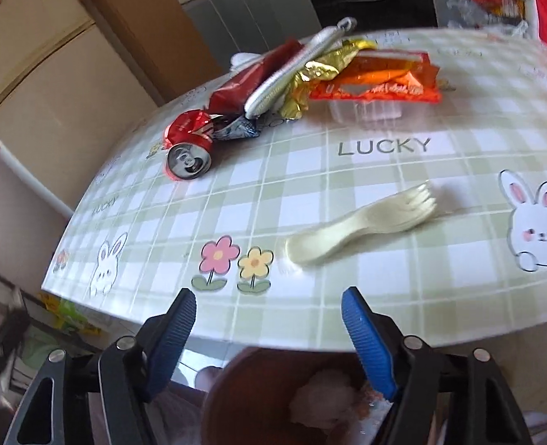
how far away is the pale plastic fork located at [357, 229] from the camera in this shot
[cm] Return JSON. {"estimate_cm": 17.0}
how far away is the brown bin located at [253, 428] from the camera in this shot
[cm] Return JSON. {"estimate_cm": 29.7}
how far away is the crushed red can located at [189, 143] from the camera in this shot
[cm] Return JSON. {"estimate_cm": 27.7}
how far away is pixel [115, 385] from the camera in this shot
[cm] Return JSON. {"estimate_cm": 5.1}
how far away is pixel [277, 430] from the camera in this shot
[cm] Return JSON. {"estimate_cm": 33.0}
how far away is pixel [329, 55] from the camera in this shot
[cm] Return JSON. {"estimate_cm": 21.5}
